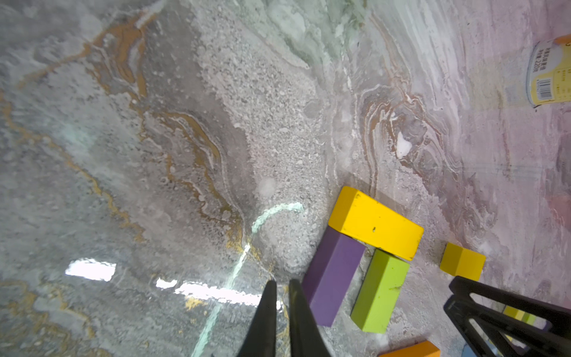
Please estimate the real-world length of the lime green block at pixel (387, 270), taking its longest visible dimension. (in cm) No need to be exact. about 6 cm
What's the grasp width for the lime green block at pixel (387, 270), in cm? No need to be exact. about 3 cm
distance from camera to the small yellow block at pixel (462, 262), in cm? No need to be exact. about 21 cm
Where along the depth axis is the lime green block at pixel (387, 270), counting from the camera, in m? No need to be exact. about 0.16 m
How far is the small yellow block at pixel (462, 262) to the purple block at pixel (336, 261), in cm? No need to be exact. about 18 cm
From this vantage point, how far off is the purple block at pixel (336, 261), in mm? about 137 mm
